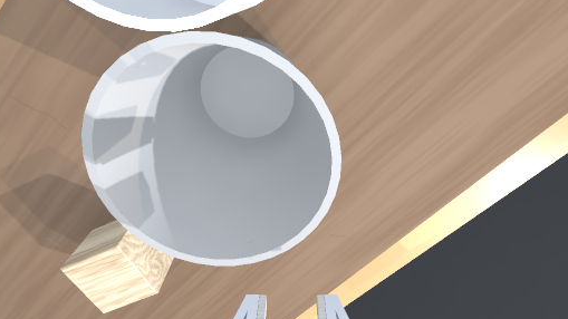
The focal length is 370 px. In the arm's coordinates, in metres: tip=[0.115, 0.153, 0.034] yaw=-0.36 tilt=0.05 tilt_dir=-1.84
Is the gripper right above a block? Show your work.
Block: pixel (116, 268)
Spot straight below the gripper: (292, 162)
Gap right in the image ≈ -0.098 m
Gap up in the image ≈ -0.048 m
Image right, in the arm's axes = (cos(yaw), sin(yaw)) = (cos(-0.36), sin(-0.36)) = (0.936, -0.352)
Image up, in the arm's axes = (-sin(yaw), cos(yaw)) = (0.352, 0.936)
Move = gap right · image right + gap up · image up = -0.098 · (0.936, -0.352) + (-0.048) · (0.352, 0.936) = (-0.109, -0.010) m
Target = tip + move = (0.115, 0.153) + (-0.109, -0.010) = (0.006, 0.143) m
Length of the move = √((-0.109)² + (-0.010)²) = 0.109 m
Lined up (within 0.02 m)? 0.109 ≥ 0.02, so no
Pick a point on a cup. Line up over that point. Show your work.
Cup: pixel (211, 147)
Spot straight below the gripper: (292, 162)
Gap right in the image ≈ -0.042 m
Gap up in the image ≈ 0.021 m
Image right, in the arm's axes = (cos(yaw), sin(yaw)) = (cos(-0.36), sin(-0.36)) = (0.936, -0.352)
Image up, in the arm's axes = (-sin(yaw), cos(yaw)) = (0.352, 0.936)
Move = gap right · image right + gap up · image up = -0.042 · (0.936, -0.352) + 0.021 · (0.352, 0.936) = (-0.032, 0.034) m
Target = tip + move = (0.115, 0.153) + (-0.032, 0.034) = (0.083, 0.187) m
Length of the move = √((-0.032)² + 0.034²) = 0.047 m
Lined up already (within 0.02 m)? 0.047 ≥ 0.02, so no
